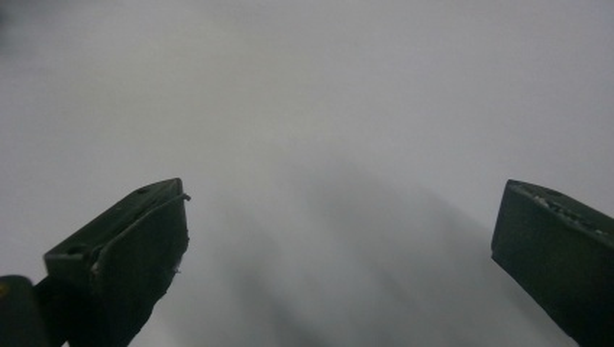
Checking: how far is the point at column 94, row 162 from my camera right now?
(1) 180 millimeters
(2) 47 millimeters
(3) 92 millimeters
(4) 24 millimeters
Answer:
1
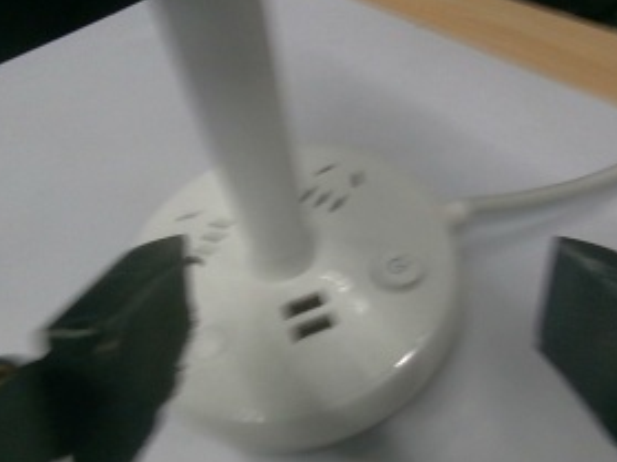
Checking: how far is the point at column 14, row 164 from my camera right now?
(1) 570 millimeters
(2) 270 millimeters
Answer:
2
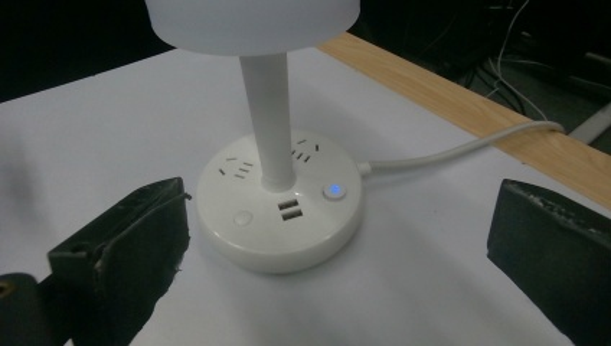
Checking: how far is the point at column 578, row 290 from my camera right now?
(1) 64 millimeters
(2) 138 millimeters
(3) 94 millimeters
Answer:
1
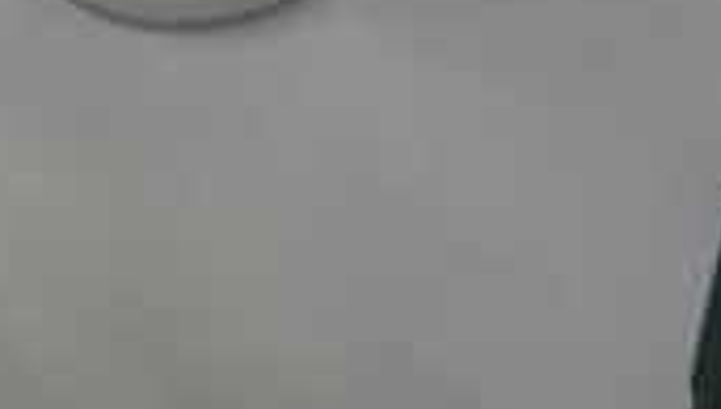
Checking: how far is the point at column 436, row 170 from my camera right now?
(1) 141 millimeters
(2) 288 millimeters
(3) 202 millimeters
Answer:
2
